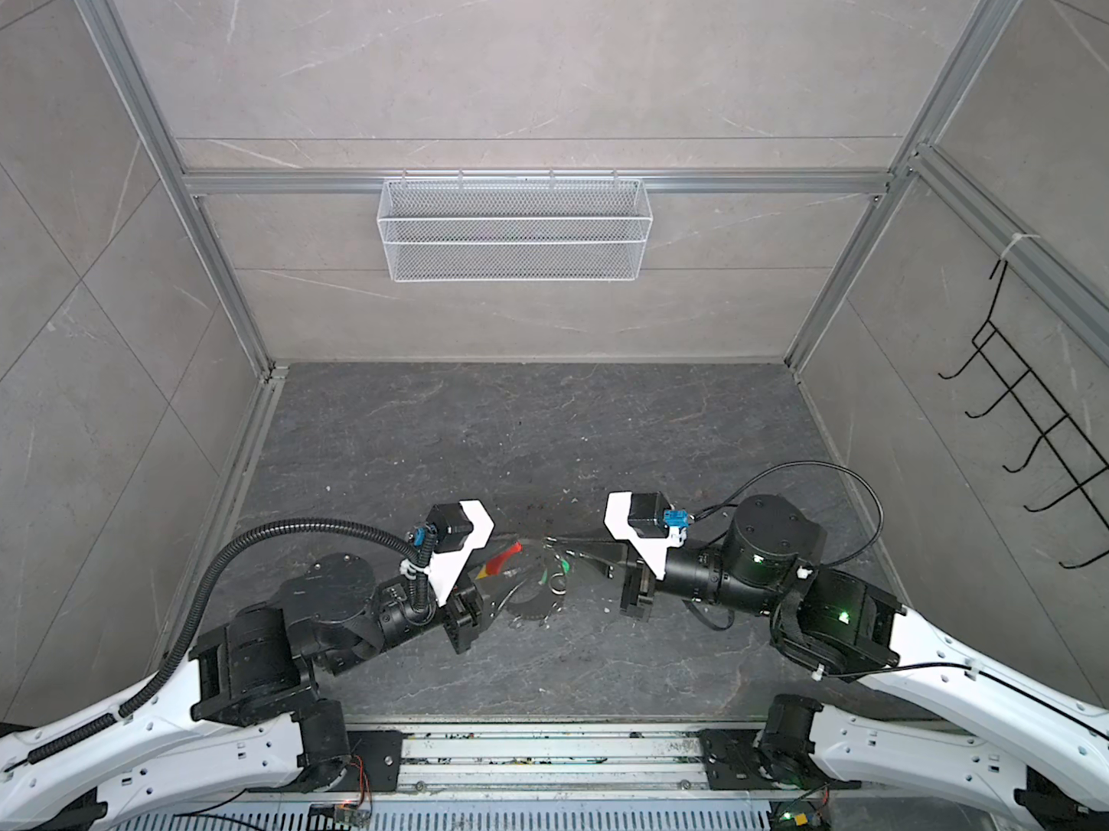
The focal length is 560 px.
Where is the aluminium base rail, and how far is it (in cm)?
(437, 757), 76.5 cm
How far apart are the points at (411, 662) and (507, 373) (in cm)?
61.0
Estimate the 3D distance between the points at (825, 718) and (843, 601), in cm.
26.8
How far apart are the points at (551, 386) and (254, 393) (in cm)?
66.1
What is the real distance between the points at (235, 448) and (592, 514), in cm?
73.8
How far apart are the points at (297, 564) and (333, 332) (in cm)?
50.5
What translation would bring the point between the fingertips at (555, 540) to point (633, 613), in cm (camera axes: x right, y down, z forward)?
7.0, 6.0, -3.6
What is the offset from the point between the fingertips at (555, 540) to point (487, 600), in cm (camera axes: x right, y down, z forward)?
-6.6, 3.4, -7.6
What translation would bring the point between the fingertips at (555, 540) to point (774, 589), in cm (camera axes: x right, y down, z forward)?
18.4, 2.5, -7.6
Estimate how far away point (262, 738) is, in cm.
61.5
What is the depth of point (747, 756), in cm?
74.9
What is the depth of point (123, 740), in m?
0.425
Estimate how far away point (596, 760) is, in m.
0.764
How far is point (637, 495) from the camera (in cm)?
46.7
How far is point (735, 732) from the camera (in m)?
0.768
